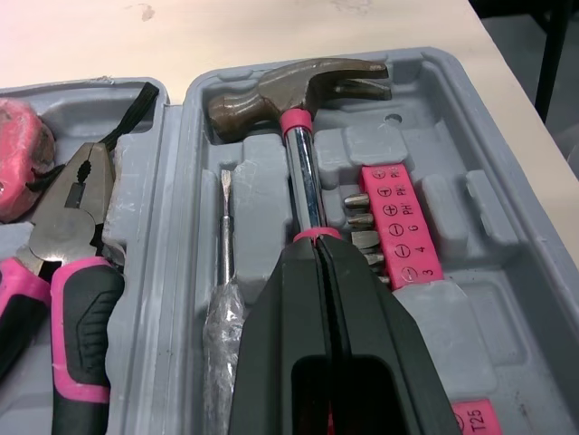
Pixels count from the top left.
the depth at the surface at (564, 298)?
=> 9.8 centimetres
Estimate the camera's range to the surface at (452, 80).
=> 14.7 centimetres
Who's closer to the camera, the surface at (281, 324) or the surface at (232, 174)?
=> the surface at (281, 324)
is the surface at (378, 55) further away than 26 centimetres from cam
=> no
